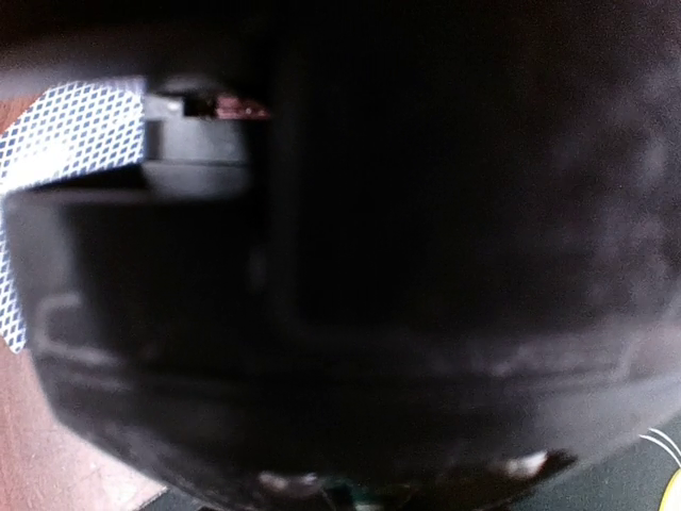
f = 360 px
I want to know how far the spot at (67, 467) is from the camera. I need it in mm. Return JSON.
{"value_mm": 80}
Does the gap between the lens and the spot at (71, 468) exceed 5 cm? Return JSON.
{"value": true}
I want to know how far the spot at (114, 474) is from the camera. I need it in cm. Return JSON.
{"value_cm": 8.4}
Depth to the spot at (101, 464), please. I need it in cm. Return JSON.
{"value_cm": 8.4}
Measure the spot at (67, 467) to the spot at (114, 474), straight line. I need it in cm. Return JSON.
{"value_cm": 1.8}
